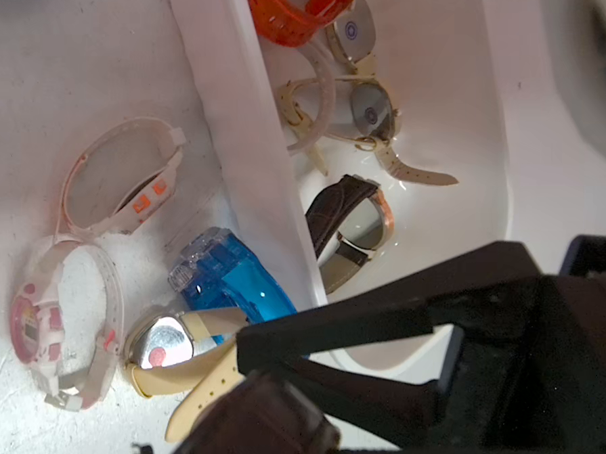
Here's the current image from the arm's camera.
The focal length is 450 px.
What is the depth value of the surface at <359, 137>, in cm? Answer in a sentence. I'd estimate 30.1 cm.
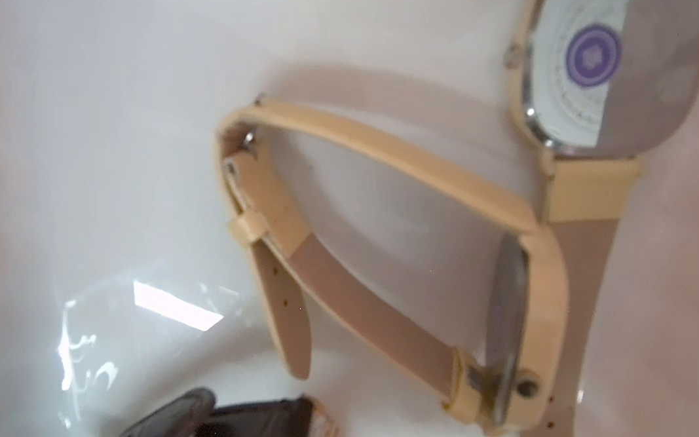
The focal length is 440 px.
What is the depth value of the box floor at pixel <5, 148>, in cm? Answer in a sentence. I'd estimate 8.7 cm.
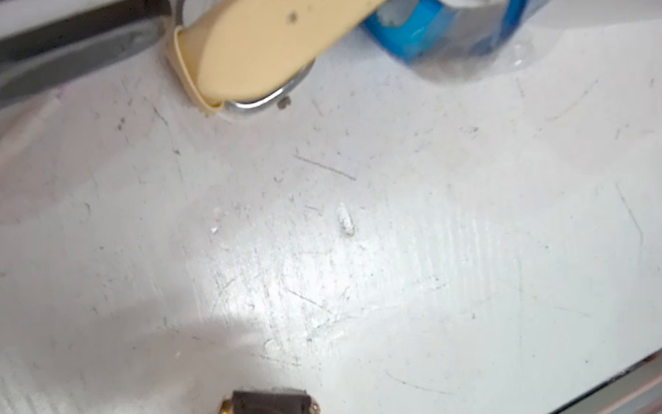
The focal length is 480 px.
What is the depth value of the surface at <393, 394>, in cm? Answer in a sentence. I'd estimate 16.6 cm.
